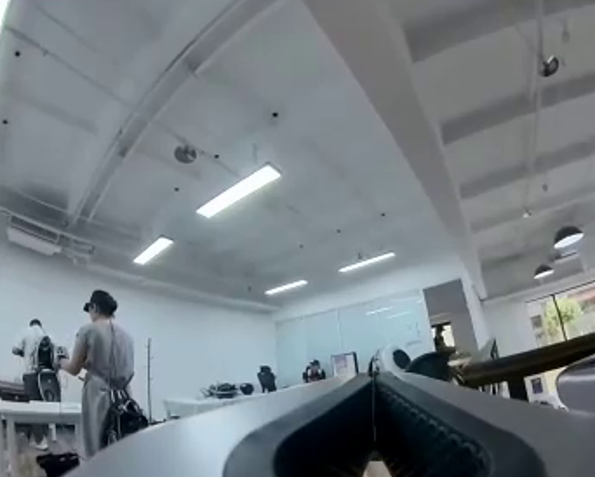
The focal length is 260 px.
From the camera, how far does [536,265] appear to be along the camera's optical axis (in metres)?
5.044

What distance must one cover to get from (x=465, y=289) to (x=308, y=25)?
5.374 meters

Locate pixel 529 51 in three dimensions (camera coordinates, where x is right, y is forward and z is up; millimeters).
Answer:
(2430, 1844, 2226)

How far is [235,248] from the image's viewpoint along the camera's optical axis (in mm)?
5931

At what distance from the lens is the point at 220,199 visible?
294.5 cm

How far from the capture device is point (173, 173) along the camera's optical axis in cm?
378.3

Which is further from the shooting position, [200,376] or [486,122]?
[200,376]

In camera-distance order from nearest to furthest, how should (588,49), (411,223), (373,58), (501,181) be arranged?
(373,58), (588,49), (501,181), (411,223)

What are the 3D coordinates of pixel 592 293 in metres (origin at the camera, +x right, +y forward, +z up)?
(7.525, 4.002, -1.441)

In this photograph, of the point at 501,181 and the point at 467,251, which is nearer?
the point at 467,251

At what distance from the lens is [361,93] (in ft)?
8.831

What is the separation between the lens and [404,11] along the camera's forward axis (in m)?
1.855

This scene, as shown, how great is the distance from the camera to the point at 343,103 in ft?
9.314

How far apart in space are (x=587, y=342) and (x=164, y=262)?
20.754 feet

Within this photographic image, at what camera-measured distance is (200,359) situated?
564.1 centimetres

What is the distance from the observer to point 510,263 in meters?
5.507

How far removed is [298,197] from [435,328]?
3.757 m

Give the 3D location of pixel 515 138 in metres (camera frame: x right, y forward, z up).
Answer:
(3.209, 2.961, 1.619)

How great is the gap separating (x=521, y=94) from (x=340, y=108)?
242.6cm

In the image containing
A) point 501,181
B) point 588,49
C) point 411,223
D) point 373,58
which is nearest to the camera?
point 373,58

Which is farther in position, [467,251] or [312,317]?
[312,317]

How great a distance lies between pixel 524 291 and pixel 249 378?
7.361m

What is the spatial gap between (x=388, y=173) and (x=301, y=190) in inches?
56.21
